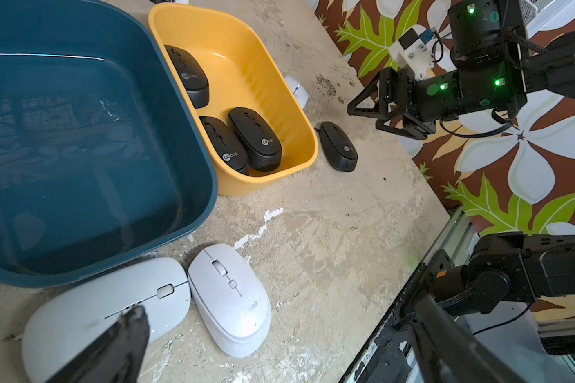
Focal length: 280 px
Which way — right or left — should the gripper move to back off from the yellow box at (x=247, y=83)? right
Depth relative to the camera, the white mouse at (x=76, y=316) vs the yellow box at (x=247, y=83): closer or farther? closer
is the robot hand on the right or left of the white mouse in this shot? right
Benchmarked against the yellow box at (x=247, y=83), is the blue bin at (x=73, y=170) farther or closer from the viewer's standpoint? closer
